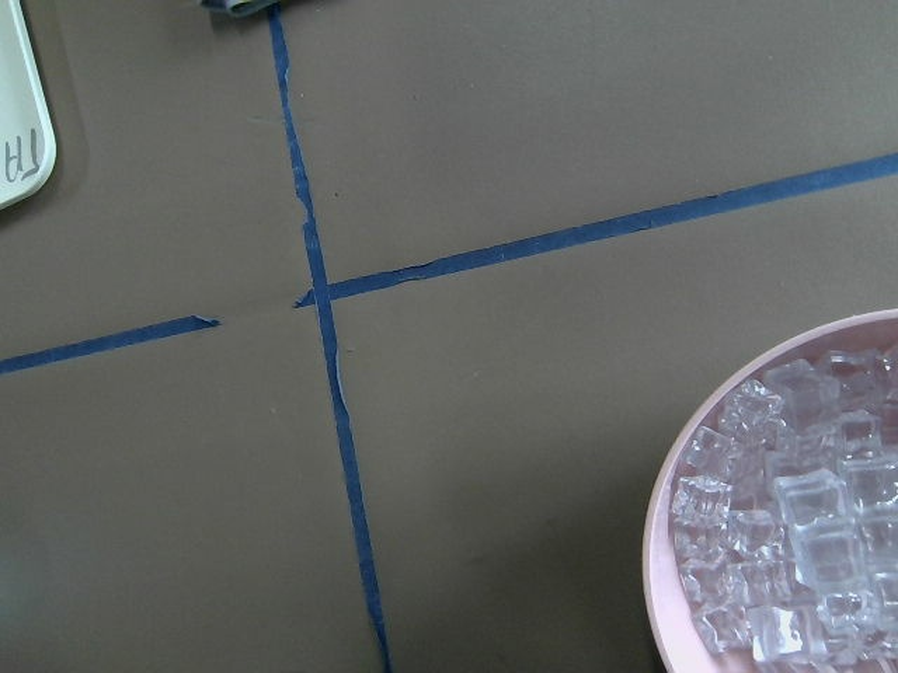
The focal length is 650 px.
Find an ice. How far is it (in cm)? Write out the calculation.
Pixel: (808, 393)
Edges: (783, 402), (832, 377)
Span in pixels = √((832 − 783)² + (402 − 377)²) = 55 px
Actual span ≈ 2.4 cm
Depth = focal length × actual span / span in pixels = 650 × 2.4 / 55 = 28.4 cm
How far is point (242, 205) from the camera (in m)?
0.415
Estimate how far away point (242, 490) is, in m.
0.417
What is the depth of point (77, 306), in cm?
44.9
